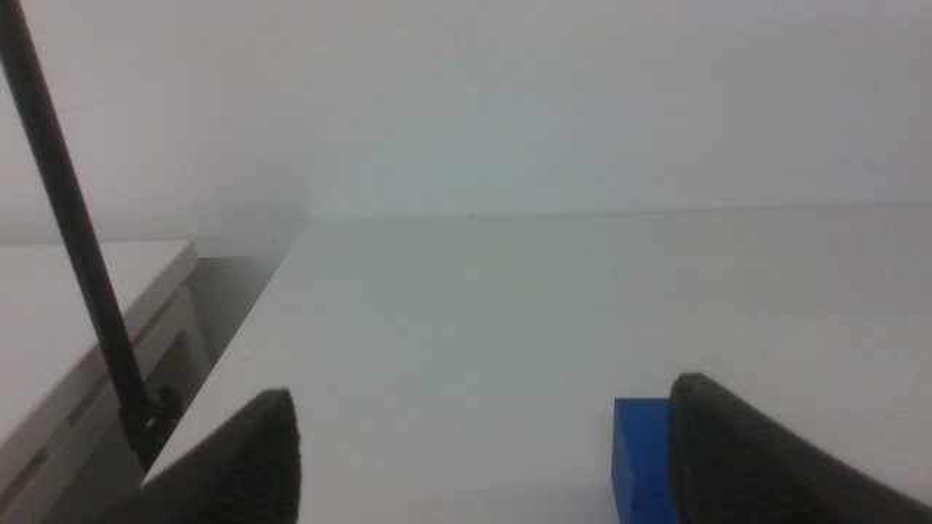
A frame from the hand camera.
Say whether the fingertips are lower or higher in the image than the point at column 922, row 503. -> The fingertips are higher in the image.
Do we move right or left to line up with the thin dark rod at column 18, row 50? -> It's left for the thin dark rod at column 18, row 50.
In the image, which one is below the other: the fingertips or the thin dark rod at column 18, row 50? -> The fingertips appear below the thin dark rod at column 18, row 50 in the image.
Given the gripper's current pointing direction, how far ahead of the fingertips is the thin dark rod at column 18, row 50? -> About 28.9 centimeters along the axis.
